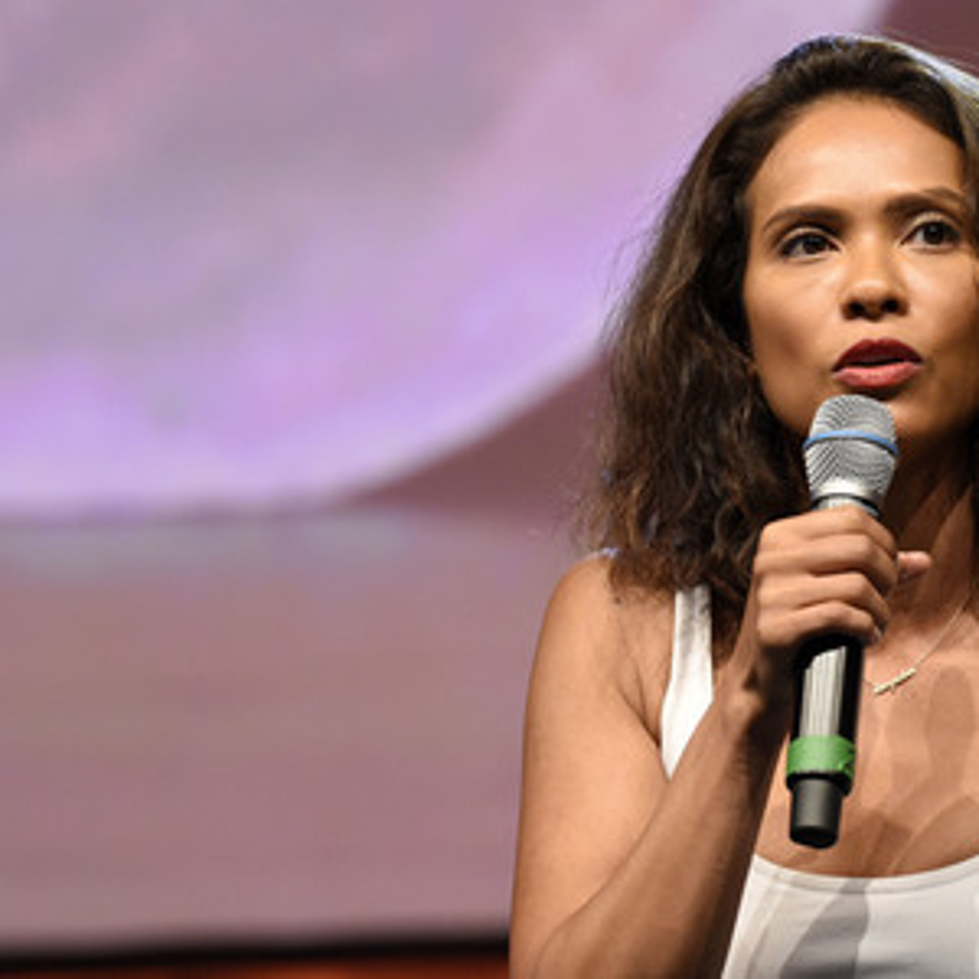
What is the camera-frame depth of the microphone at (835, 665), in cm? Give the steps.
Opposite edges: (855, 394), (829, 847)
Physical span across the view ≈ 23.8 cm
Span in pixels = sqrt((855 - 829)^2 + (847 - 394)^2) = 454 px
Focal length ≈ 10210 px
Depth = focal length * physical span / span in pixels = 10210 * 23.8 / 454 = 535.2 cm
